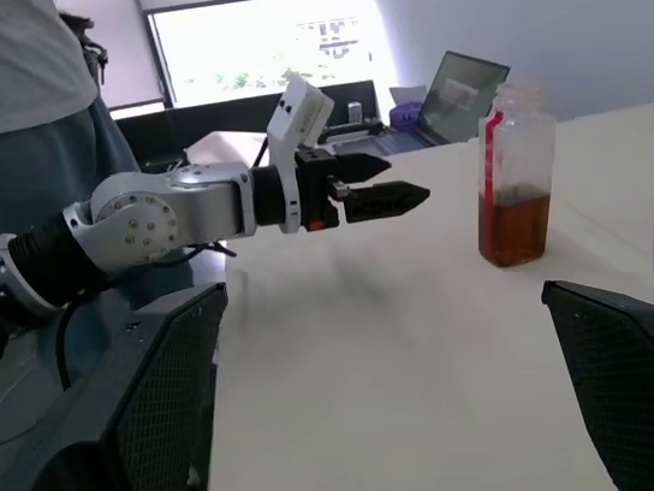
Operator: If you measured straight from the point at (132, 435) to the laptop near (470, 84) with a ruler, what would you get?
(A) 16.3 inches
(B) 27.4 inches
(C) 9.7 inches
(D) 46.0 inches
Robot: D
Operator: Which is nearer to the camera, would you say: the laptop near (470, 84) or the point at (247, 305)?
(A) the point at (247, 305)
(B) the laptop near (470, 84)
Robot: A
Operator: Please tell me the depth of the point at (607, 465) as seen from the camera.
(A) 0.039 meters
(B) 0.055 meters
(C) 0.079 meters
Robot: C
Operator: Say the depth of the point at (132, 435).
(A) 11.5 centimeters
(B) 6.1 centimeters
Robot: B
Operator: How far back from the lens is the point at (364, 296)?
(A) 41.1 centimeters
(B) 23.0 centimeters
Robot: A
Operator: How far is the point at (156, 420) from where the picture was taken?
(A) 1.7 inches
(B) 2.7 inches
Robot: B
